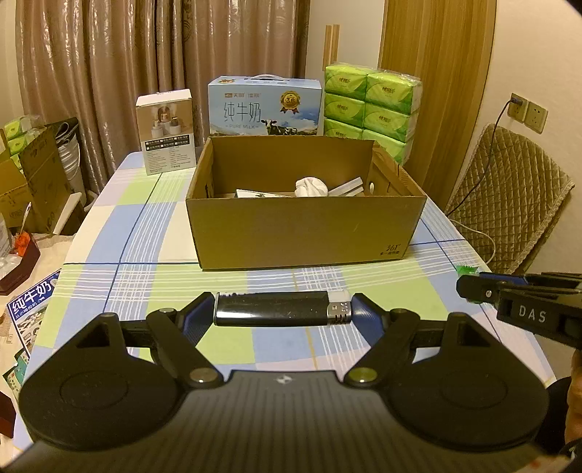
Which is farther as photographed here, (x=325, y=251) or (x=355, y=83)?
(x=355, y=83)

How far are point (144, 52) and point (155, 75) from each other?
0.163 m

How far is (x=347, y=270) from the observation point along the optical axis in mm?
415

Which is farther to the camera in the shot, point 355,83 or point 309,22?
point 309,22

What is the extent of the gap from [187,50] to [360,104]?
3.491ft

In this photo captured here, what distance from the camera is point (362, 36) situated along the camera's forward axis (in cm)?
69.5

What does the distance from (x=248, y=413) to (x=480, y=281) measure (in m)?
0.179

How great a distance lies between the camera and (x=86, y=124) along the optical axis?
1.165m

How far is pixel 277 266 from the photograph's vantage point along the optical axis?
0.406 m

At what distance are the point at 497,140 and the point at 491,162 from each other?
0.086 meters

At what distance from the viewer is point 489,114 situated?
744 millimetres

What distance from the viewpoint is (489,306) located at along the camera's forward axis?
1.145 ft

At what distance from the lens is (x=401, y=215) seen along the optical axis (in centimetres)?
36.5

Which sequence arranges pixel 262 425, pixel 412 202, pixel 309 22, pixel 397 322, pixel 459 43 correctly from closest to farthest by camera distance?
pixel 262 425
pixel 397 322
pixel 412 202
pixel 459 43
pixel 309 22

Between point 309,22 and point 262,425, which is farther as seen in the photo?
point 309,22

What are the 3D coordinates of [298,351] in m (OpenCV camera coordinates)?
(0.018, 0.144, 0.306)

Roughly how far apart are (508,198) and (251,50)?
1.380m

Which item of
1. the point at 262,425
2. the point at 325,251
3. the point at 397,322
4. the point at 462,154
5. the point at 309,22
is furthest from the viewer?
the point at 309,22

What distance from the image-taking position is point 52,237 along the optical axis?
2.545ft

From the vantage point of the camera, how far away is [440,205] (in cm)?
106.8

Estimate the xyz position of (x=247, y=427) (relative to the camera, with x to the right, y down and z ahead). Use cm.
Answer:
(-0.7, 3.9, 4.3)

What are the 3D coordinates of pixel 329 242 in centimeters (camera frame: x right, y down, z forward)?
(6.5, 1.6, 38.4)

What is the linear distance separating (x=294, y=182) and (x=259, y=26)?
118.5 cm
